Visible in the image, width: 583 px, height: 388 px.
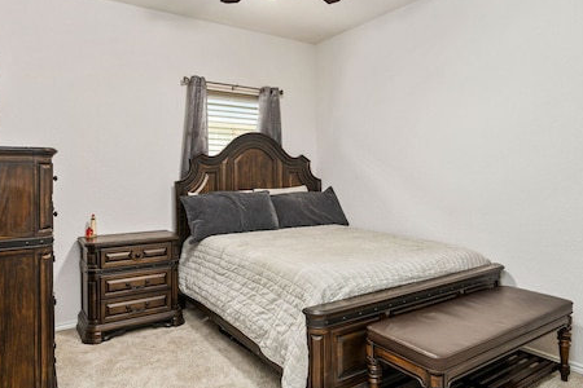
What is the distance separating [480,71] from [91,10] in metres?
3.18

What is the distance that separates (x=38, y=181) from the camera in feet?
7.21

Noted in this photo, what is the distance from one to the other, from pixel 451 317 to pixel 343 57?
3.09 metres

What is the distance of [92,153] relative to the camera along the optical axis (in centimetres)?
372

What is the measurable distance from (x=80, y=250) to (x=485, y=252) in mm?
3134

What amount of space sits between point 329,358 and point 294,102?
3.24 metres

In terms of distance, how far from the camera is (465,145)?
10.8ft

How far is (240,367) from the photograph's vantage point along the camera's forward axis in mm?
2834

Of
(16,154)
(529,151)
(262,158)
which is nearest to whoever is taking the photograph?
(16,154)

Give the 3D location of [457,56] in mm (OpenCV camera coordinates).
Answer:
(1305, -1081, 3321)

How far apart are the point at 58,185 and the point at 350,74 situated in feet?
9.42

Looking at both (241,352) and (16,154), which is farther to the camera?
(241,352)

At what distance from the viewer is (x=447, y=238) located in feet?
11.3

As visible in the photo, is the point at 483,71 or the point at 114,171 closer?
the point at 483,71

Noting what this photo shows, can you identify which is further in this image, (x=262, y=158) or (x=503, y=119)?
(x=262, y=158)

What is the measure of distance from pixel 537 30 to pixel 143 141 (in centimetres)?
323

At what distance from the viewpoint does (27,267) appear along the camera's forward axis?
7.16 feet

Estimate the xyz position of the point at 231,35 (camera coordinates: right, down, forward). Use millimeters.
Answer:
(-602, -1603, 4379)

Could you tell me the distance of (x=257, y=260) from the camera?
277 cm

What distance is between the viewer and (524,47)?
2.87m

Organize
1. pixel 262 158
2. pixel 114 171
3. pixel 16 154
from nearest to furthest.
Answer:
pixel 16 154 < pixel 114 171 < pixel 262 158

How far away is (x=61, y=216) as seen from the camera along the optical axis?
11.8ft

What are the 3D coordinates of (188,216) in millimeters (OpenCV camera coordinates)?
(-850, 184, 3689)
